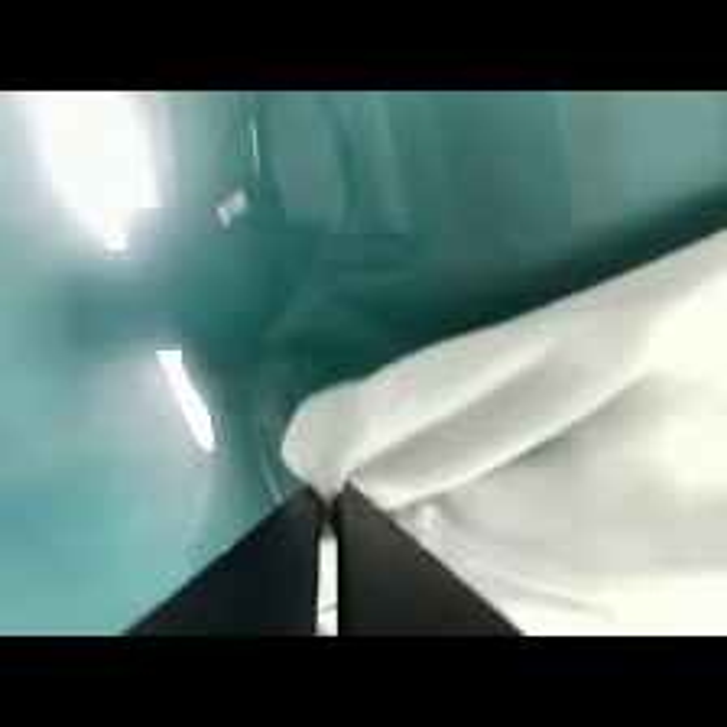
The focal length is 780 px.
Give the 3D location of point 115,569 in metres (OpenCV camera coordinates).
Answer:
(-0.060, 0.052, 0.208)

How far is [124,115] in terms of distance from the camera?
0.535 ft

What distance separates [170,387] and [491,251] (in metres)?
0.083

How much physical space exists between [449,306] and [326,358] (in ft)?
0.106

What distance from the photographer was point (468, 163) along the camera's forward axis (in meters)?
0.175

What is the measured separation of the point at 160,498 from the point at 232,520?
20mm

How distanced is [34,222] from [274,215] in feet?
0.171

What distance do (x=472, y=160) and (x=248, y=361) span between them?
70 mm

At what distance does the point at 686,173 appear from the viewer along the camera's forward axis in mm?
181

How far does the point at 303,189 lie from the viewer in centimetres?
17.3

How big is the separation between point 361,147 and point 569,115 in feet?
0.153

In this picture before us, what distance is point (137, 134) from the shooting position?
0.165 m

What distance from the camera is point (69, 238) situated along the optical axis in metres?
0.172

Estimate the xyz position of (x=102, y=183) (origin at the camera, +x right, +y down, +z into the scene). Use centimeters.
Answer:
(-5.1, -4.2, 16.8)

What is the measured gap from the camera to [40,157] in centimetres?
16.4

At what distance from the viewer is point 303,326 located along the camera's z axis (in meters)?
0.186

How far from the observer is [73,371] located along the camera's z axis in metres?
0.185

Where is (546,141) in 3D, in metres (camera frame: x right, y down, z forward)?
(0.047, -0.053, 0.174)
